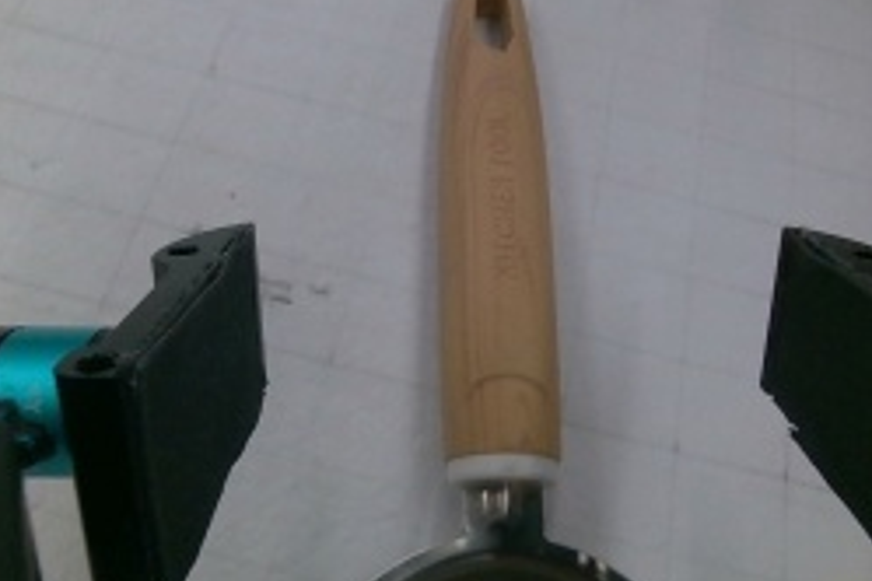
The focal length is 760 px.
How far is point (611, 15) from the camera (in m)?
0.201
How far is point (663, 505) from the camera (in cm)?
14.9
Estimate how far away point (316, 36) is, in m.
0.185
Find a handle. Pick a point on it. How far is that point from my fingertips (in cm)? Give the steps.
Where the fingertips would meet: at (506, 288), depth: about 11.4 cm
Handle: at (499, 362), depth: about 13.5 cm
Forward = object depth - fingertip depth = 13.5 - 11.4 = 2.1 cm
Right of the fingertips: about 0.1 cm
Down from the fingertips: about 1.5 cm
Total distance = sqrt(forward^2 + right^2 + down^2) = sqrt(2.1^2 + 0.1^2 + 1.5^2) = 2.6 cm
